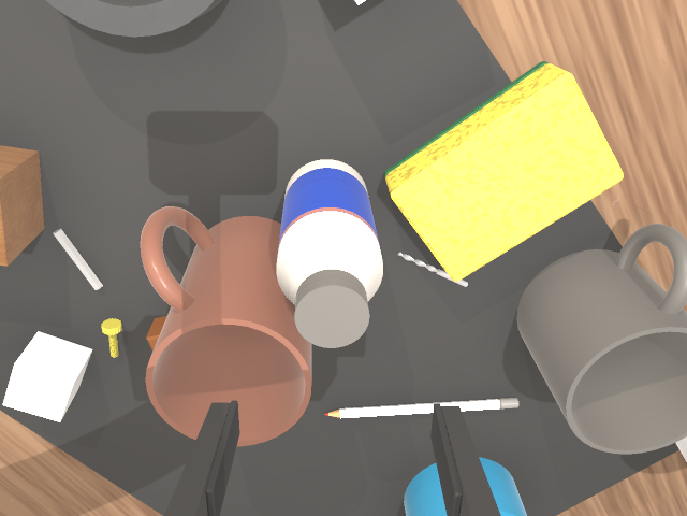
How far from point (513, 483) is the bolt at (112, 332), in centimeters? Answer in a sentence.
The direct distance between the bolt at (112, 332) and point (513, 483) works out to 31.8 centimetres.
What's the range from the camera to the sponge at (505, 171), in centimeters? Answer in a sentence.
The estimated depth of the sponge at (505, 171) from the camera is 29.8 centimetres.
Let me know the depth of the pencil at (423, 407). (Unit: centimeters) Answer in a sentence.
The estimated depth of the pencil at (423, 407) from the camera is 41.1 centimetres.
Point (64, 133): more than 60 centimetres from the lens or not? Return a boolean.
false
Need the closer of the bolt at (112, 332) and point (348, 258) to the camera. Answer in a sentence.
Looking at the bolt at (112, 332) and point (348, 258), the camera sits closer to point (348, 258).
